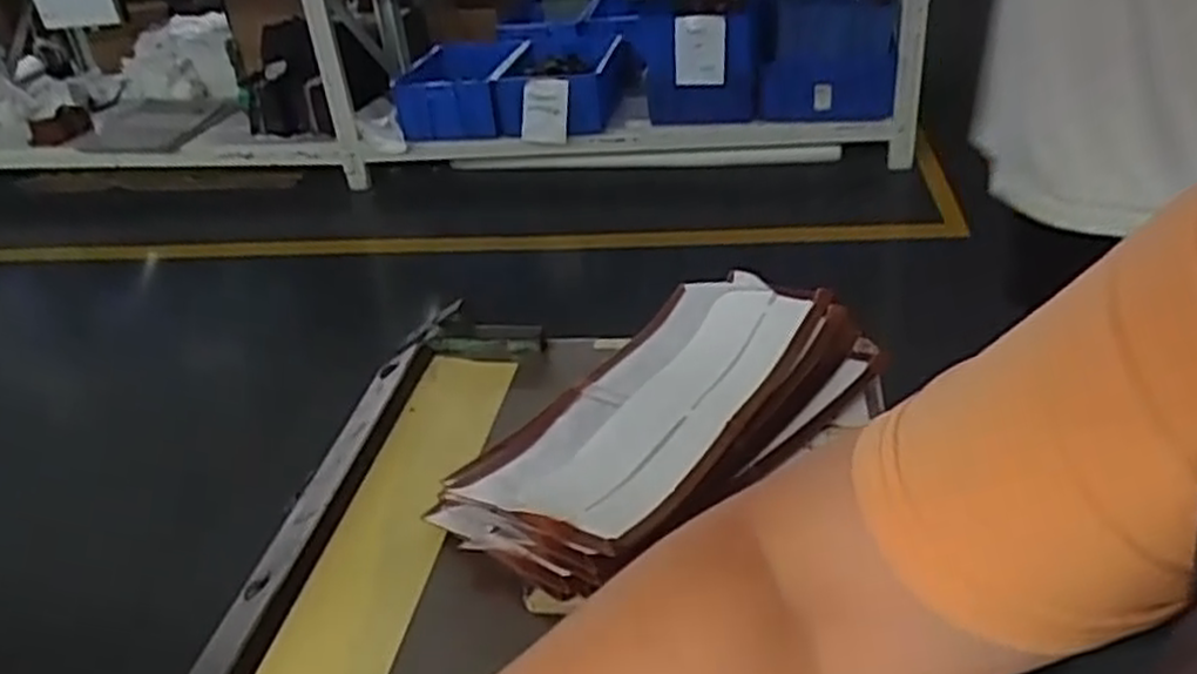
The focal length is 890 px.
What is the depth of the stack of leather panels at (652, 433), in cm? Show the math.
Edge pixels: (501, 562), (831, 291)
True size ≈ 23.4 cm
Apparent size = √((831 − 501)² + (562 − 291)²) = 427 px
Distance = focal length × true size ÷ apparent size = 890 × 23.4 ÷ 427 = 48.8 cm
